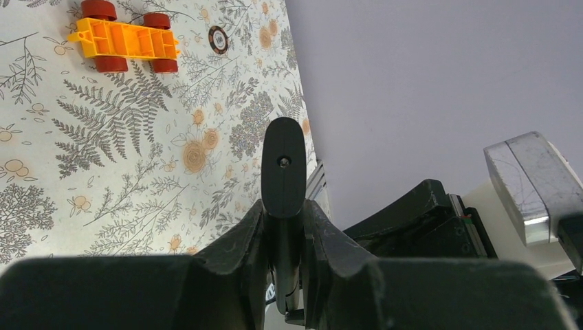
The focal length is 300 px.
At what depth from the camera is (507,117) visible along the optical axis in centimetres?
57.9

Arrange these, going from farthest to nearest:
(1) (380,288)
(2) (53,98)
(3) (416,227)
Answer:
1. (2) (53,98)
2. (3) (416,227)
3. (1) (380,288)

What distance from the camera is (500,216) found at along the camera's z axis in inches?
6.34

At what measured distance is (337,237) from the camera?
9.3cm

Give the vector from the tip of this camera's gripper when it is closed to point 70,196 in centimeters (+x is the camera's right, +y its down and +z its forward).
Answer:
(-20.8, 0.9, 12.7)

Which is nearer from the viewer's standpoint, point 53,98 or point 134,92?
point 53,98

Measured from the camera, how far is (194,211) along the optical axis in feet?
1.37

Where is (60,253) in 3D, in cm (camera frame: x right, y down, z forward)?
(-21.6, 7.9, 27.1)

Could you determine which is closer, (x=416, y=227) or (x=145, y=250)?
(x=416, y=227)

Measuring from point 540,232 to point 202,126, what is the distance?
0.39m

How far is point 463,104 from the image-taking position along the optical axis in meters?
0.60

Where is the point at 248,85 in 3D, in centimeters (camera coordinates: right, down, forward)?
(-7.7, -14.4, 51.5)

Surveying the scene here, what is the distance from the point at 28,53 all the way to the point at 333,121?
594mm

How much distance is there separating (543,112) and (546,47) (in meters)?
0.12

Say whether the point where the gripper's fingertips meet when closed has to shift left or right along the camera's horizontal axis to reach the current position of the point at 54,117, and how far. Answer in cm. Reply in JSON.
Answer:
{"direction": "left", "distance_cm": 21.2}

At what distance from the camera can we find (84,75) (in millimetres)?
283

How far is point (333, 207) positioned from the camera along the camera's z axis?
900 millimetres

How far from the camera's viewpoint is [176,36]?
14.77 inches

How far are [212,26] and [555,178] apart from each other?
0.44 m

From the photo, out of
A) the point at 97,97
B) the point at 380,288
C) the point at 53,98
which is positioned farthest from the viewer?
the point at 97,97

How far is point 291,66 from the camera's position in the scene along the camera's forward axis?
65.0cm

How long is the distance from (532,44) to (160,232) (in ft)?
2.18

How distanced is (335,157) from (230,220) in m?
0.40

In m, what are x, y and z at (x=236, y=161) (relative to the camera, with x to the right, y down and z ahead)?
(-0.094, -0.010, 0.496)

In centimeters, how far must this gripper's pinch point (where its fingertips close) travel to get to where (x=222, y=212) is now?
34.4

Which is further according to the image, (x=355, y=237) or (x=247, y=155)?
(x=247, y=155)

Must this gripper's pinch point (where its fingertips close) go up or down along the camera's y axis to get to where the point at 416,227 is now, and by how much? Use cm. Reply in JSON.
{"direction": "down", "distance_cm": 2.0}
